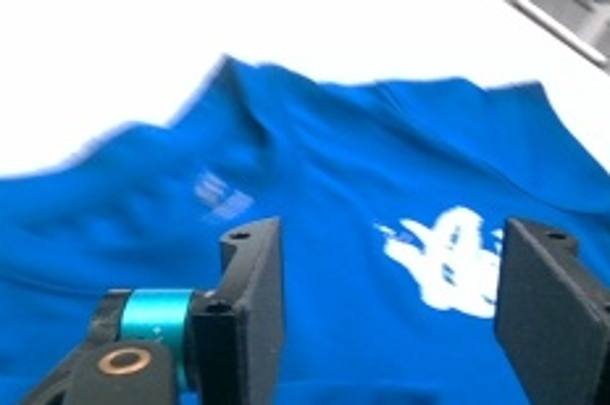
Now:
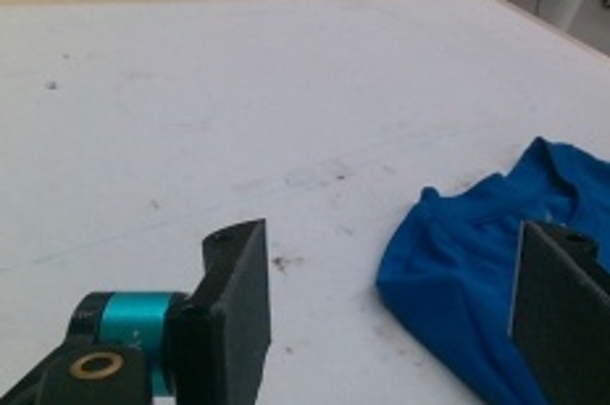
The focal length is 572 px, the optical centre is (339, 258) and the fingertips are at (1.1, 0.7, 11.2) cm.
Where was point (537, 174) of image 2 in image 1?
[225, 111]
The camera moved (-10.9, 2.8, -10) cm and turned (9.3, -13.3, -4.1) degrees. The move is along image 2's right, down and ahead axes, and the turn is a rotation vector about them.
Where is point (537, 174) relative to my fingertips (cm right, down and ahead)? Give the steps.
In image 1: (225, 111)
Lens distortion: small
Corrected for the turn = (225, 111) rotated by (-9.3, 13.3, 4.1) degrees = (368, 206)
Disparity in x = 368 - 537 = -169 px
Pixels from centre = 368 - 339 = 29 px
Depth = (focal length * move right - pixels from centre * move ahead) / disparity = (572 * (-10.9) - 29 * (-10)) / (-169) = (-6234.8 - (-290)) / (-169) = -5944.8 / (-169) = 35.2 cm
Right of the camera = (x - centre x) * depth / focal length = (537 - 339) * 35.2 / 572 = 12.2 cm
Down from the camera = (y - centre y) * depth / focal length = (174 - 258) * 35.2 / 572 = -5.2 cm
Offset = (right, down, depth) - fingertips = (12.2, -5.2, 35.2) - (1.1, 0.7, 11.2) = (11.1, -5.9, 24.0) cm
If I closed now, would that point be between the fingertips? no
